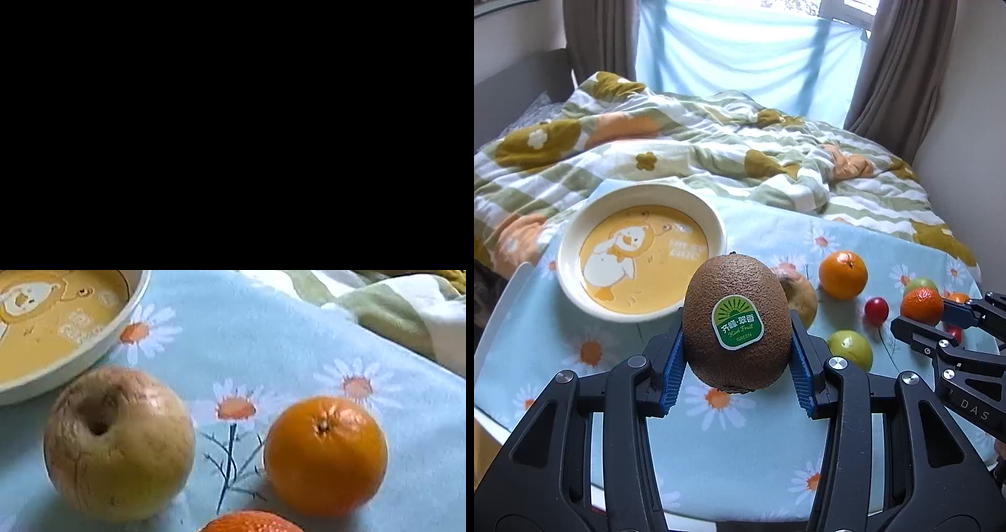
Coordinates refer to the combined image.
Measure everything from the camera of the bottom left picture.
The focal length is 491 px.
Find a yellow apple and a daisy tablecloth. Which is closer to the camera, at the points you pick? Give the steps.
Yellow apple: at (119, 443), depth: about 19.5 cm
Daisy tablecloth: at (407, 418), depth: about 27.5 cm
Compare the depths: 19.5 < 27.5
Answer: yellow apple
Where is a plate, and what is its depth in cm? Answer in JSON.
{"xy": [136, 283], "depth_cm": 31.4}
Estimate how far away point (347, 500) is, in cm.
21.5
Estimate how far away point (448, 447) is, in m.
0.264
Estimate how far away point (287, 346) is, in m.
0.309
